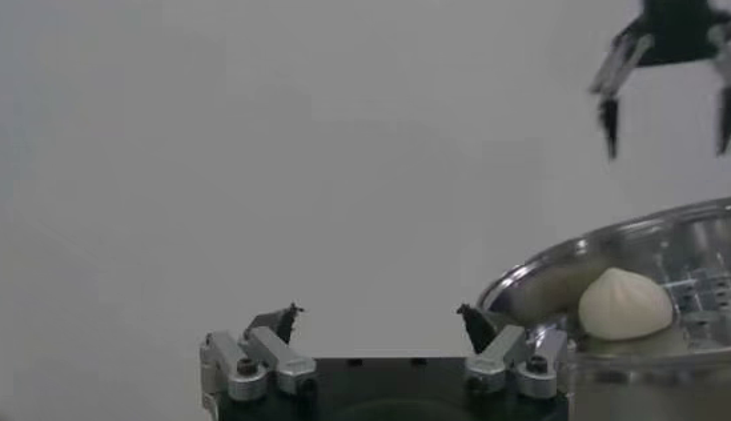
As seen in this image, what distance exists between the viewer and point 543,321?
1.370 feet

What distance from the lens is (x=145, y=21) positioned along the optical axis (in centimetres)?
55.8

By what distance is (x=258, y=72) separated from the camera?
569 millimetres

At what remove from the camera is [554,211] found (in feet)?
1.972

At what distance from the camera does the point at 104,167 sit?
570 mm

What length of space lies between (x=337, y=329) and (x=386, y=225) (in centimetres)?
15.7

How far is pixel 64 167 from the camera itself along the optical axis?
568 mm

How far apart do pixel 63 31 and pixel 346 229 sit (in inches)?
17.68

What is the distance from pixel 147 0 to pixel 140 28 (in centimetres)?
3.6

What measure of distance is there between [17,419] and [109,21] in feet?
1.817

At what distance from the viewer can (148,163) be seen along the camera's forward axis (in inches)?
22.51

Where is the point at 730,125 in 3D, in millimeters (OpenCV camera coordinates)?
(307, -71, 372)

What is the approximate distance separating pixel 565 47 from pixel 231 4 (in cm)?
44.3

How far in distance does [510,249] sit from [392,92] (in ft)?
0.870

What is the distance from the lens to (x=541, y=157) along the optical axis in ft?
1.950

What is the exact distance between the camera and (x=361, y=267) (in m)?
0.592

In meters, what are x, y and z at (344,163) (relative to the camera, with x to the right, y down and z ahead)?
(-0.029, -0.062, 0.582)

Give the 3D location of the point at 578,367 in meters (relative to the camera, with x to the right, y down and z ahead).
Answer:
(0.118, 0.086, 0.242)
